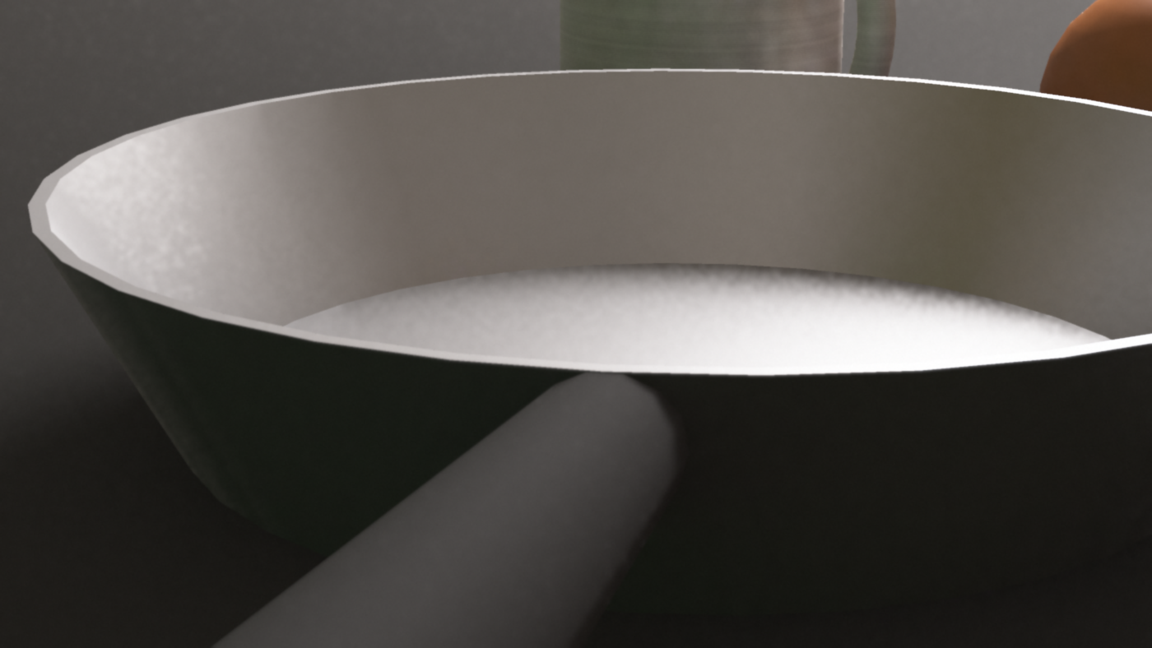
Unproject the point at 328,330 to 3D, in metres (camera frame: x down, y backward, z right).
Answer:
(0.001, -0.439, -0.051)

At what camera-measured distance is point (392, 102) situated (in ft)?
1.585

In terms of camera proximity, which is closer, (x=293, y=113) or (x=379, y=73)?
(x=293, y=113)

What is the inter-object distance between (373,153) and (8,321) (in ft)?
0.289

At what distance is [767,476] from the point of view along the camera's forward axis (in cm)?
29.0

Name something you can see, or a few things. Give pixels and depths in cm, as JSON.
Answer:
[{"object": "pan", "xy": [634, 275], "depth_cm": 48.1}]

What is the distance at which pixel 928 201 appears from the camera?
47.9 centimetres

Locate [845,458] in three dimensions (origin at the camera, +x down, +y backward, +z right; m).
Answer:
(0.018, -0.289, 0.037)

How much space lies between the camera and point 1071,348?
0.287 metres

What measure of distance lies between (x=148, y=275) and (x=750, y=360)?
11.8 centimetres

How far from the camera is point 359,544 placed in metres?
0.170

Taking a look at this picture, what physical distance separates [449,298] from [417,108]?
0.165 ft

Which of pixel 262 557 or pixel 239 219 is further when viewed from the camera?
pixel 239 219

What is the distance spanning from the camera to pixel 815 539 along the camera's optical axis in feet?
0.986

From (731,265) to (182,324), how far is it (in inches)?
8.07

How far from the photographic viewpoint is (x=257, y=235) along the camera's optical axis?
446 millimetres

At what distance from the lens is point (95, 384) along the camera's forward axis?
0.417m

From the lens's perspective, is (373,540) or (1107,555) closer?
(373,540)
